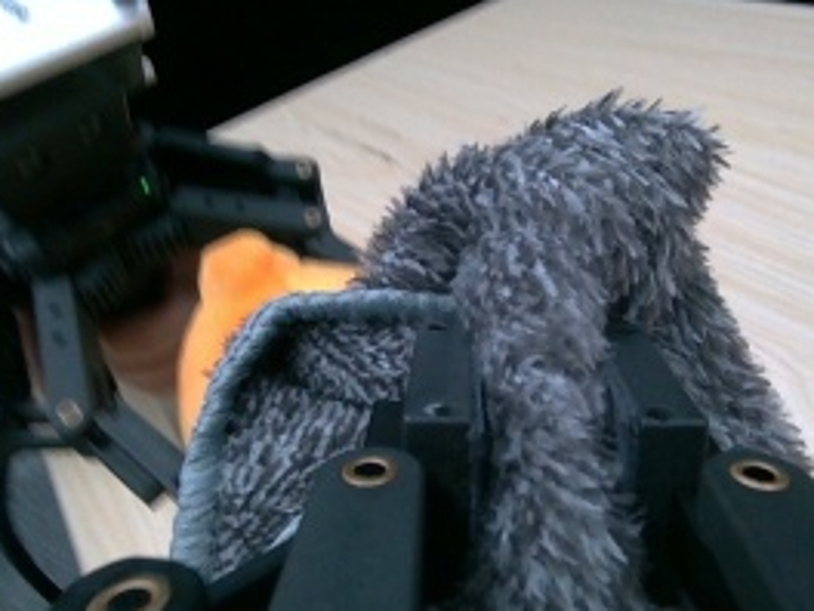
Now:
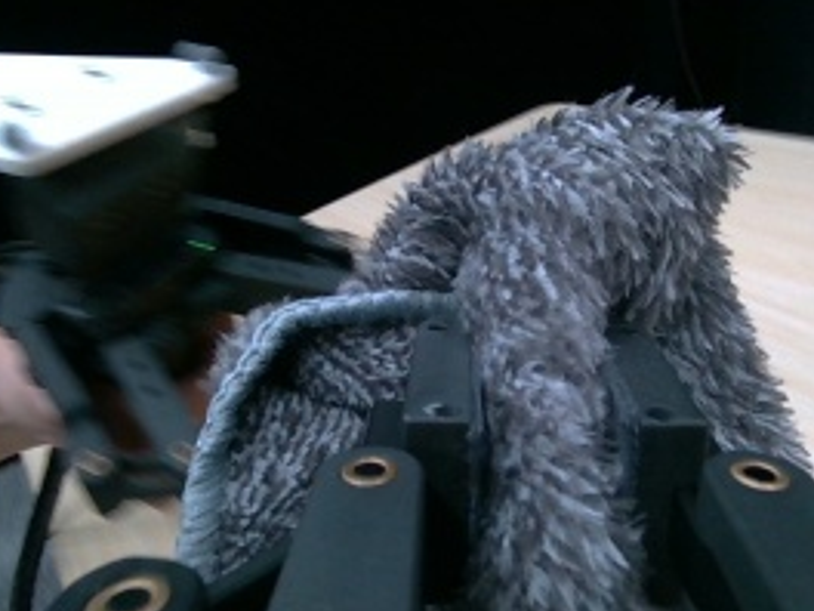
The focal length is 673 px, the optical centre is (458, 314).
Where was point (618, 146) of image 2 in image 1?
moved
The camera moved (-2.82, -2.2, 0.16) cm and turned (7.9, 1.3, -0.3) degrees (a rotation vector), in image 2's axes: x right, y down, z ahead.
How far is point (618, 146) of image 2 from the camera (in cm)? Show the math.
Same point in image 1: it moved, so can't triangulate
Depth by eye ≈ 9.8 cm
